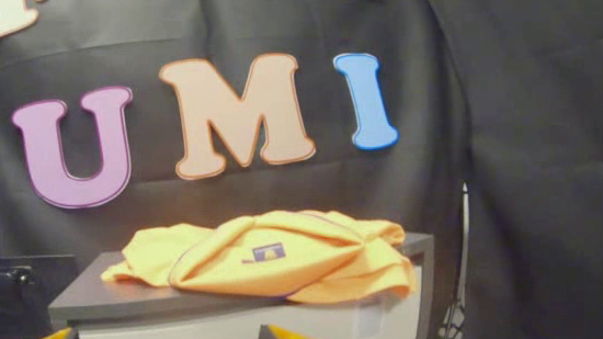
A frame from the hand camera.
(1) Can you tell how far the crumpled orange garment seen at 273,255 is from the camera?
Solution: 29.2 centimeters
